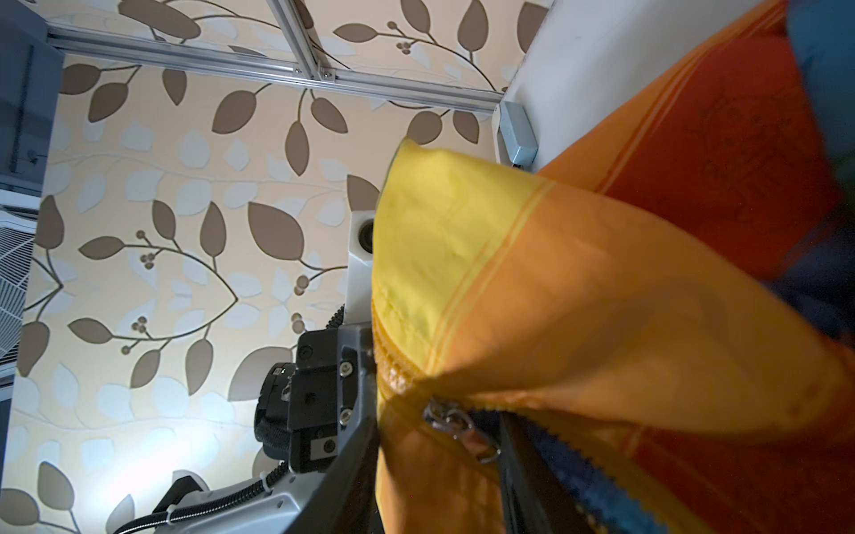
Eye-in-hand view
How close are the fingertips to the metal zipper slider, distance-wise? The distance from the fingertips to the metal zipper slider is 0.5 inches.
